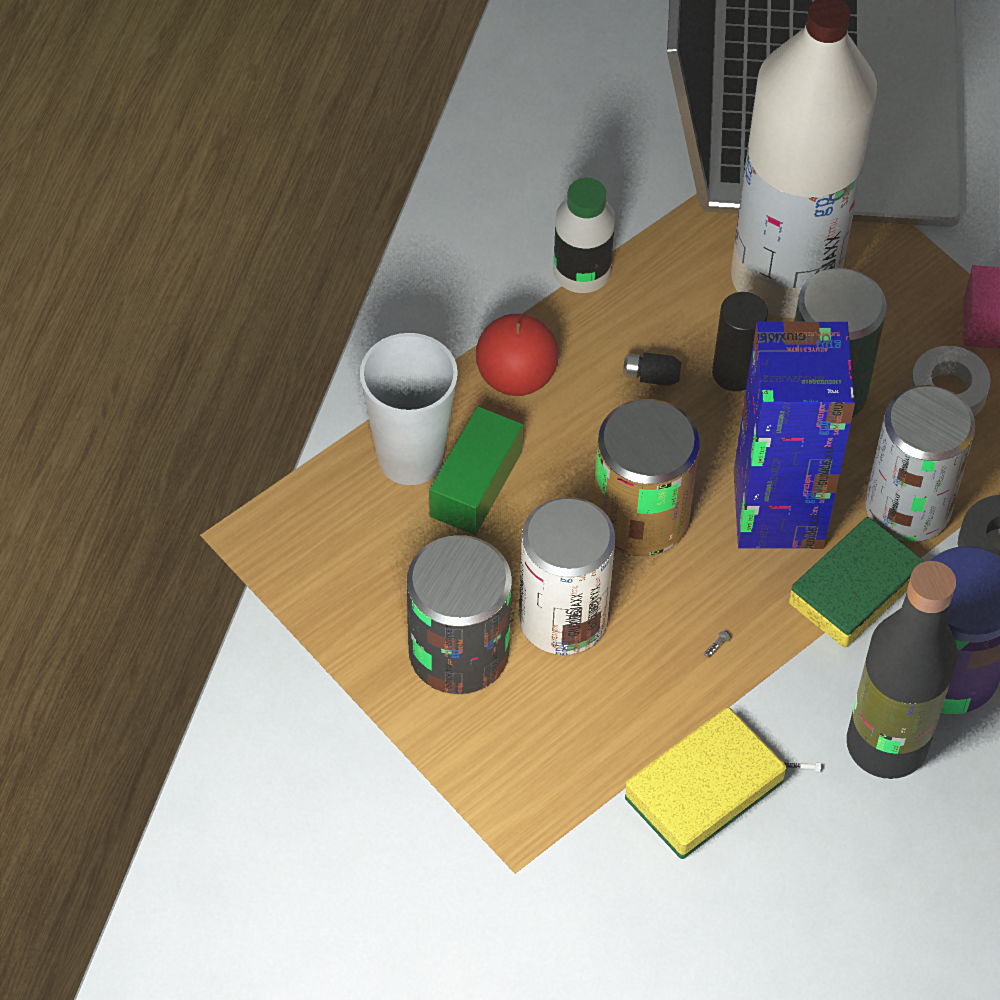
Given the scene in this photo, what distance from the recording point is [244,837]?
79.81 inches

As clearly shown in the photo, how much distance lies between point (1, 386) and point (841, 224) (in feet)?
4.49

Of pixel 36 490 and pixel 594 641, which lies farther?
pixel 36 490

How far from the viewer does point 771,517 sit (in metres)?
2.12

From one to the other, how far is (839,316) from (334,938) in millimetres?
591

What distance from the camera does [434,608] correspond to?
200.2cm

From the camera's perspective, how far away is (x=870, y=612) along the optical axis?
210.4 centimetres

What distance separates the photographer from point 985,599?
2001mm

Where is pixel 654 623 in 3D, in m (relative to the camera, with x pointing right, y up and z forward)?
(0.115, -0.092, 2.125)

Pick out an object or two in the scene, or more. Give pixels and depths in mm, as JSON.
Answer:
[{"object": "sponge", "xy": [854, 582], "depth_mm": 2116}, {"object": "box", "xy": [792, 434], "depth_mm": 2027}]

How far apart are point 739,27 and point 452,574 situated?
649mm

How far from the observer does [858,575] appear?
2.12 metres

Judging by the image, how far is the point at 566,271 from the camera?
2267 mm

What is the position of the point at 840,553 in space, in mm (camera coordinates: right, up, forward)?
(254, -40, 2129)

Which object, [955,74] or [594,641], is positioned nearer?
[594,641]

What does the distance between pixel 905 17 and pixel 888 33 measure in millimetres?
24

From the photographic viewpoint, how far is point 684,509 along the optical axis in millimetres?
2121

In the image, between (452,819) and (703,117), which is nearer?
(452,819)
